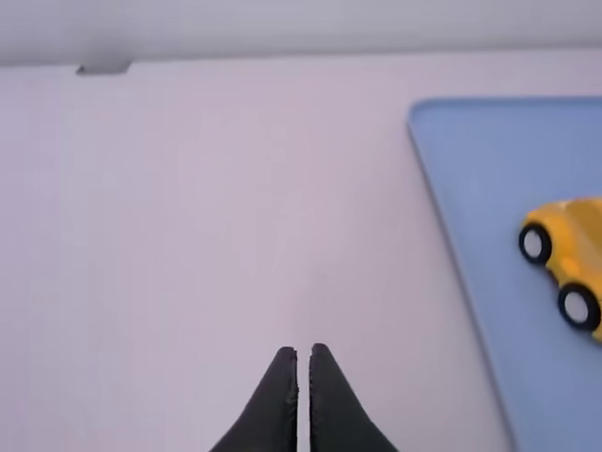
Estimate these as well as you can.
Q1. Is the black wheel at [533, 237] closer to the image's right edge than to its left edge?
A1. yes

Q2. Suppose you stand behind the camera facing the same way. Which shoulder, right or left, is the yellow car farther from?
A2. left

Q3. If the robot turns its camera a little to the left, does the yellow car move toward the middle of the view?
A3. no

